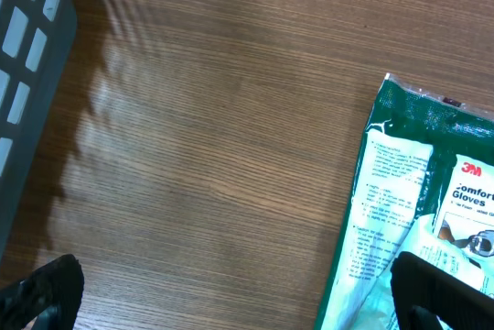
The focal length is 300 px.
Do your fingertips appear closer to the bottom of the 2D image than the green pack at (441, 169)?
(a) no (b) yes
b

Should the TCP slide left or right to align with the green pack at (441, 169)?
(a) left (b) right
b

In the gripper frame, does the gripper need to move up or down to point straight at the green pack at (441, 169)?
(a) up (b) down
b

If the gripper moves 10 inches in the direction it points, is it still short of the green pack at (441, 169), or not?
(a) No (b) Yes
a

